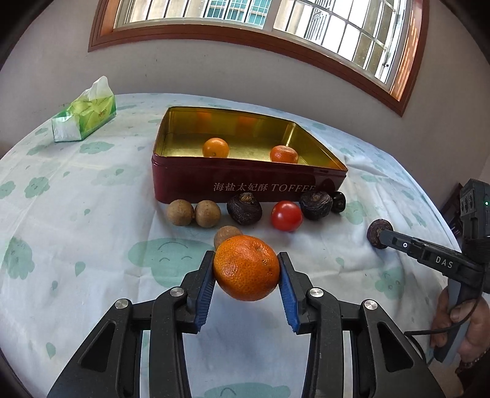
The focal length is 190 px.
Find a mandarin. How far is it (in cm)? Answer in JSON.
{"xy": [246, 268], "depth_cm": 9.6}
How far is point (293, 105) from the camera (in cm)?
67.1
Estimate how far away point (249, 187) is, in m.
0.193
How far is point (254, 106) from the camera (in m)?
0.553
